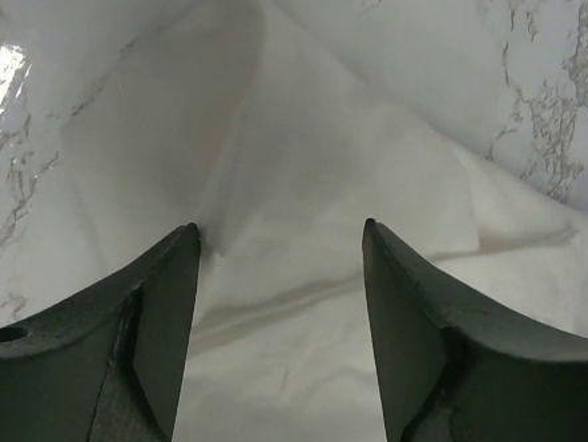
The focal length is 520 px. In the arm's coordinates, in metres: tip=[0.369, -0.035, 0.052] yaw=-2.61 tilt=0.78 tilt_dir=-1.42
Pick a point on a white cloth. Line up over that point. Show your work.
White cloth: at (230, 127)
Going straight down, the gripper lands at: (250, 215)
Gap right in the image: about -0.005 m
Gap up in the image: about 0.029 m
Image right, in the arm's axes = (cos(yaw), sin(yaw)) = (cos(-2.61), sin(-2.61)) = (-0.862, -0.507)
Image up, in the arm's axes = (-sin(yaw), cos(yaw)) = (0.507, -0.862)
Move = gap right * image right + gap up * image up = -0.005 * (-0.862, -0.507) + 0.029 * (0.507, -0.862) = (0.019, -0.022) m
Goal = tip + move = (0.369, -0.035) + (0.019, -0.022) = (0.388, -0.057) m
Distance to move = sqrt(0.019^2 + (-0.022)^2) = 0.029 m
Lined up already (within 0.02 m)? 0.029 >= 0.02, so no
